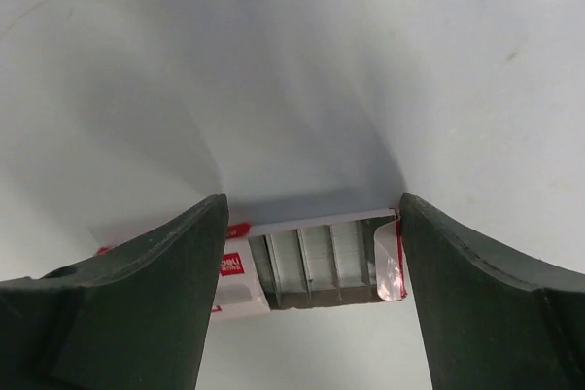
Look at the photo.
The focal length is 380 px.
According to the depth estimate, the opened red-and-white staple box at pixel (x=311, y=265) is sixteen centimetres from the camera.
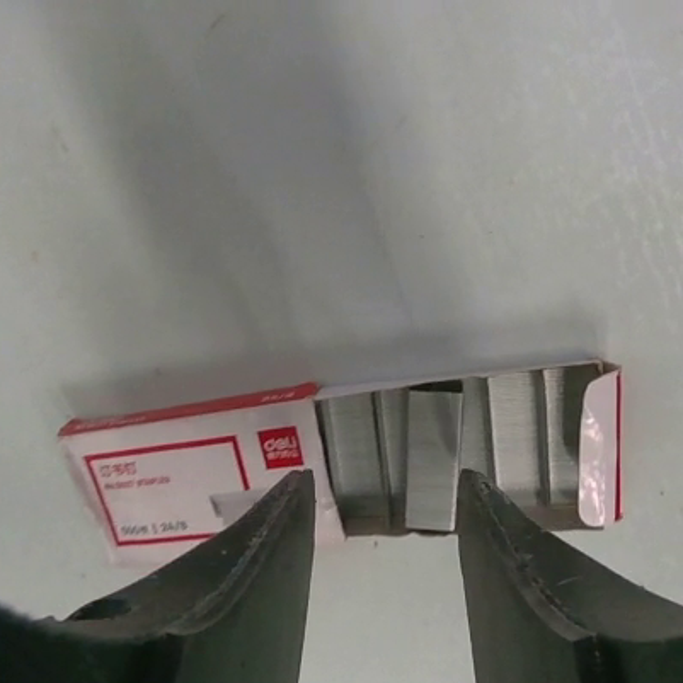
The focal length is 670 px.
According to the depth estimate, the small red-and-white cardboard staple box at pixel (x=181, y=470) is seventeen centimetres from the camera.
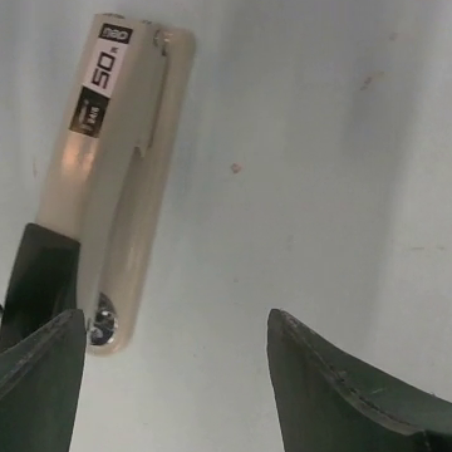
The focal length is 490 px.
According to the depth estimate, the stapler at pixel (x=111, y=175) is eighteen centimetres from the camera.
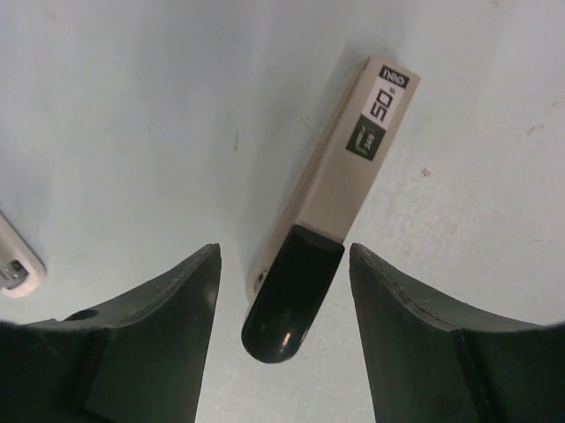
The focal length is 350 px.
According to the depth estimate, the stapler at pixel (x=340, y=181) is fifteen centimetres from the camera.
